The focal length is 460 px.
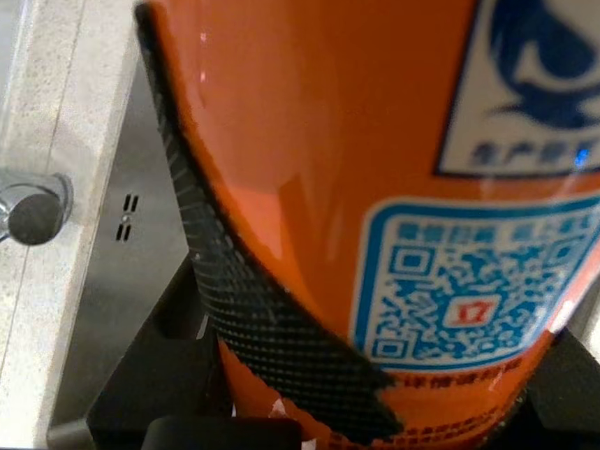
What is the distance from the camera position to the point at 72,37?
0.453 metres

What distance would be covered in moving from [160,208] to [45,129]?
0.454ft

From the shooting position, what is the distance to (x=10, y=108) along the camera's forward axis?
437 millimetres

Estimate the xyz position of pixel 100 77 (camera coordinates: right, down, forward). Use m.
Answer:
(-0.200, -0.148, 0.459)

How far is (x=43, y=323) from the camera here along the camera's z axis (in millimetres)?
469

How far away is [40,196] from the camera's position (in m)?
0.388

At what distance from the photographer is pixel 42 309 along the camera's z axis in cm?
47.3

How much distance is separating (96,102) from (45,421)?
12.78 inches

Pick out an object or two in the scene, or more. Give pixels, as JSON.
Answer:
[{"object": "orange detergent bottle", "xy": [385, 179]}]

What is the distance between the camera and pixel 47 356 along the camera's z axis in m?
0.459

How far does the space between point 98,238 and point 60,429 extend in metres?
0.202

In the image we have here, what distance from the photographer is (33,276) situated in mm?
488

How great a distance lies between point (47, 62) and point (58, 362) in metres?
0.297

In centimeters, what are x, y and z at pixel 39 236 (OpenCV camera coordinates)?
(-22.0, 1.0, 38.5)

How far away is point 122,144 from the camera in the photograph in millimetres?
429
